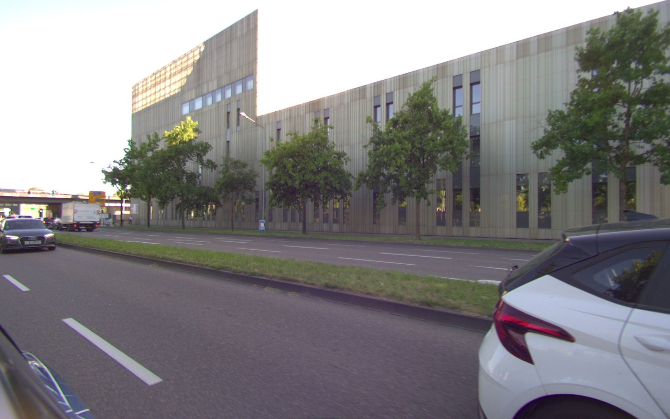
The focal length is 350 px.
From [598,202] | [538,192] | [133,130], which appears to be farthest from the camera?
[133,130]

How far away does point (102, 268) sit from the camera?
10.0 meters

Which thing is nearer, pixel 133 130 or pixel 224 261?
pixel 224 261

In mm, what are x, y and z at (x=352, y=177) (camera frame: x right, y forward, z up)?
(1853, 28040, 2402)

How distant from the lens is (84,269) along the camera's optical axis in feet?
32.5

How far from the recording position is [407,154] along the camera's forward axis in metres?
19.6

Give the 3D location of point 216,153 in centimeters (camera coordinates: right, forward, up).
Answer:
(-1598, 4916, 754)

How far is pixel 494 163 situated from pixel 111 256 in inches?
940

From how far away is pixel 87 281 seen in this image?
8040 mm

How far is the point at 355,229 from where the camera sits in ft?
108

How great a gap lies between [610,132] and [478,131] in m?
11.0

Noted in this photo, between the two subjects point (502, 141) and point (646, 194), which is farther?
point (502, 141)

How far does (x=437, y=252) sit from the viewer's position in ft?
51.7

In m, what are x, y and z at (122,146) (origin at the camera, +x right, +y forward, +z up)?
(-27.68, 46.44, 8.07)

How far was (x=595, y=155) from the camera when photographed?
1511 centimetres

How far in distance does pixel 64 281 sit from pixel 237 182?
26.6 metres

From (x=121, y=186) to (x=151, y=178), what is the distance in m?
22.9

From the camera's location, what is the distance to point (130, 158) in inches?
1809

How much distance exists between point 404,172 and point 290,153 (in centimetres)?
894

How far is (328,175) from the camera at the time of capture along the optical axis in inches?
989

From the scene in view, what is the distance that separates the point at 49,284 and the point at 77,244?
384 inches

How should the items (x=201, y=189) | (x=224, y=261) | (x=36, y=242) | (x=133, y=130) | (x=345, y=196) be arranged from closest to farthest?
(x=224, y=261) < (x=36, y=242) < (x=345, y=196) < (x=201, y=189) < (x=133, y=130)

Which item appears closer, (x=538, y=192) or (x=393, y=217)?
(x=538, y=192)
